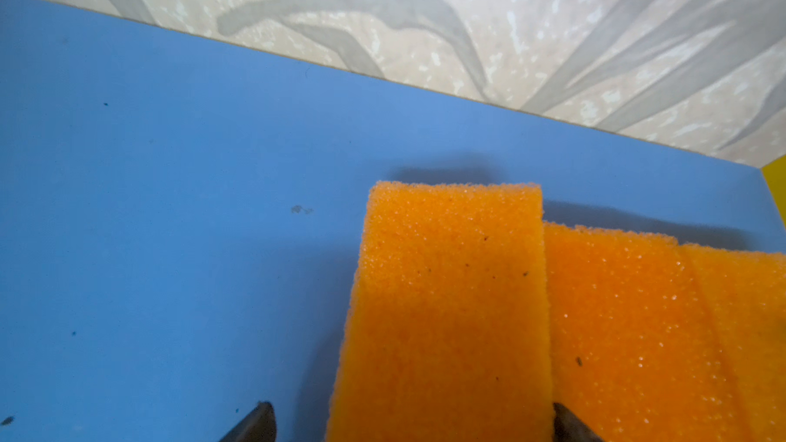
Query: To center the gripper on the fuzzy orange sponge at pixel <754, 319>, go left or right?
Result: right
Query: How far would my fingertips travel in a straight line to get to the blue board at pixel <195, 158>? [centimeters] No need to be exact. Just the number.
Result: 15
Query: The fuzzy orange sponge at pixel <754, 319>: still ahead of the fingertips after they advance 1 cm in the direction they face? Return a boolean.
Result: true
